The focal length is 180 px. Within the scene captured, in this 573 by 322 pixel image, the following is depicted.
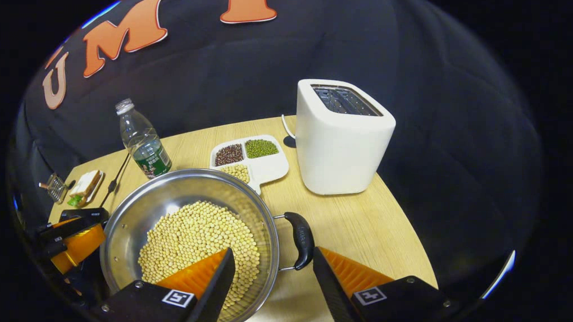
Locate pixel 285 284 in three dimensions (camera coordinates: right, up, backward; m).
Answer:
(0.002, -0.171, -0.171)

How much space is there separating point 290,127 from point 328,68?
0.26 meters

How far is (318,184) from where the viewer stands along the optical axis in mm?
263

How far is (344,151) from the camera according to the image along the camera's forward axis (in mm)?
217

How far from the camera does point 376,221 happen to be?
9.46 inches

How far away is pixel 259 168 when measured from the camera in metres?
0.33

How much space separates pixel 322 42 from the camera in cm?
42.1

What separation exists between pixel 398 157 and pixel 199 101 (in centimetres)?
71.4

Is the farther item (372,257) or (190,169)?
(190,169)

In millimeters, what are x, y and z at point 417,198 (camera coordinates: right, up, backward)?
(486, -143, -520)

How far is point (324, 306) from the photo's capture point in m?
0.14

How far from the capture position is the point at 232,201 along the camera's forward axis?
234 millimetres

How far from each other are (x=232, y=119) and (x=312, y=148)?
1.353 ft

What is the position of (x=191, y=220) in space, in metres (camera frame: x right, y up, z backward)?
(-0.143, -0.102, -0.231)

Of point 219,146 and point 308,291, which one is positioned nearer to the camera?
point 308,291

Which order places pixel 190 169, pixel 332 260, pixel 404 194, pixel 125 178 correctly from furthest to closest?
pixel 404 194 → pixel 125 178 → pixel 190 169 → pixel 332 260

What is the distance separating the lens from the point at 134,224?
19.0cm

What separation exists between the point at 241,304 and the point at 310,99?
1.014 feet

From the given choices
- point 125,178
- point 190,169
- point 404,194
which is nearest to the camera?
point 190,169

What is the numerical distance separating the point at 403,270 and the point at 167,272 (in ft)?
1.10

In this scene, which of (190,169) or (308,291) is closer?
(308,291)

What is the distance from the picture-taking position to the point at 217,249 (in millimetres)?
199

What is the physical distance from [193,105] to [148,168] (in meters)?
0.35
